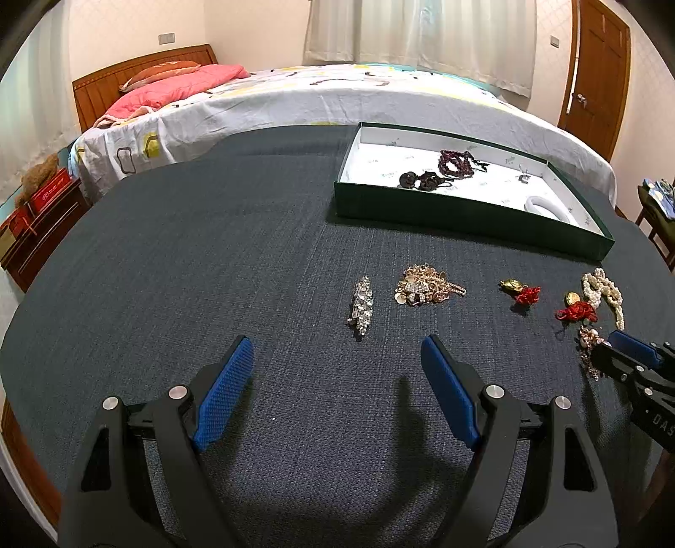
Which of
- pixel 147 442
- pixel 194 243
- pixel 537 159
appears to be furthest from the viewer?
pixel 537 159

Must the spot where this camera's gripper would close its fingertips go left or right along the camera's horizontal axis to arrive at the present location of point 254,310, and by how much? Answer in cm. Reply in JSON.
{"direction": "left", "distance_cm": 5.5}

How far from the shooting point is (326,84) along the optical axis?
527 millimetres

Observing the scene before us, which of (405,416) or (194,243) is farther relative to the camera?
(194,243)

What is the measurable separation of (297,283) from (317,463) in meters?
0.117

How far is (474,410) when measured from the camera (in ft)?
0.213

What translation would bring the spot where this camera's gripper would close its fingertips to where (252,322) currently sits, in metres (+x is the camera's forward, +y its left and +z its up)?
(0.027, 0.054, 0.002)

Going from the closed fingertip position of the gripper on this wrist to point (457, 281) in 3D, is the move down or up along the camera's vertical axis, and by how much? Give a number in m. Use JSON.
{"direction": "up", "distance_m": 0.028}

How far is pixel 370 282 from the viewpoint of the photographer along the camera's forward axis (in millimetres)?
179

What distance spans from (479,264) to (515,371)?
0.093 m

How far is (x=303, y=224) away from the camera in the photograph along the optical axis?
224 millimetres

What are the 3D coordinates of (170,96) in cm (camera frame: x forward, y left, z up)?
(74.4, 71.3, 74.8)

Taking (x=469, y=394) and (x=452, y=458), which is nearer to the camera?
(x=469, y=394)

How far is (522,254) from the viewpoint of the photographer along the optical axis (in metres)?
0.198

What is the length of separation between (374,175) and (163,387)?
287 mm

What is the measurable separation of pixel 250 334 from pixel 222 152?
0.396 meters

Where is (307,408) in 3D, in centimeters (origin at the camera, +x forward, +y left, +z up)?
(12.2, 1.6, -7.1)

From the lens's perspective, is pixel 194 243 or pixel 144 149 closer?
pixel 194 243

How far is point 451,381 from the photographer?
81mm

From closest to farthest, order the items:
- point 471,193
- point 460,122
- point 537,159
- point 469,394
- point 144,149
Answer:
point 469,394
point 471,193
point 537,159
point 460,122
point 144,149

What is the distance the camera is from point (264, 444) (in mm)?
107

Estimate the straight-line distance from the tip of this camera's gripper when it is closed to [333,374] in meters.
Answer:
0.022

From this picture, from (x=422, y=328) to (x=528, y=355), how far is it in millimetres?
80

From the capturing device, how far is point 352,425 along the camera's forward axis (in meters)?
0.115

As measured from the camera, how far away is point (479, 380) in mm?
78

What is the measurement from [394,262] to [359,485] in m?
0.151

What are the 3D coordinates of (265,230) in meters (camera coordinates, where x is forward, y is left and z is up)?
(0.220, 0.063, 0.036)
